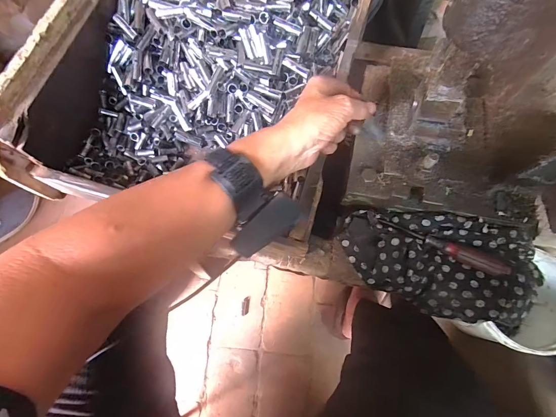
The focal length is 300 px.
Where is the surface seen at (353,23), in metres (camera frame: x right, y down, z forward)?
(0.108, -0.266, 0.426)

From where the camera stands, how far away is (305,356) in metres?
0.687

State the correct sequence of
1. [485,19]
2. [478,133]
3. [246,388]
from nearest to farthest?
[485,19] < [478,133] < [246,388]

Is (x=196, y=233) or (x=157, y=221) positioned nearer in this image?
(x=157, y=221)

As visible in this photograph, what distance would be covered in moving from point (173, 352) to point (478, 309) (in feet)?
2.026

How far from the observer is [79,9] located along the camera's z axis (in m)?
0.364

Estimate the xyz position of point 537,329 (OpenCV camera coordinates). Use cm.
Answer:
(50.8, 23.8, 58.3)

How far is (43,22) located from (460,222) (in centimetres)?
53.5

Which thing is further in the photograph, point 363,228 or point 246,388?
point 246,388

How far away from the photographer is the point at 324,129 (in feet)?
0.923

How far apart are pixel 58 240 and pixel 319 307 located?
608mm

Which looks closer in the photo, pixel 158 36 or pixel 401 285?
pixel 401 285

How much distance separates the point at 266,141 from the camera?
0.891 ft

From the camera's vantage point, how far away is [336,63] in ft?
1.380

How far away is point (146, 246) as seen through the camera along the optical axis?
0.719ft

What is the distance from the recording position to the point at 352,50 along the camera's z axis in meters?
0.411

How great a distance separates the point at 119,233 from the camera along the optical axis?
210 millimetres

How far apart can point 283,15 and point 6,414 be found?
46.1cm

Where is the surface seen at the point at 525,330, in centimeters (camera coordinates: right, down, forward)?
(50.6, 24.9, 60.8)

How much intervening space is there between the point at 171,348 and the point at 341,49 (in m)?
0.691

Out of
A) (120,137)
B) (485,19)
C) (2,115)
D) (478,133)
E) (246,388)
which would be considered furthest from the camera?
(246,388)

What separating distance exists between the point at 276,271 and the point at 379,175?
0.443m

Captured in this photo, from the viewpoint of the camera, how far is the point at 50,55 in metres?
0.344
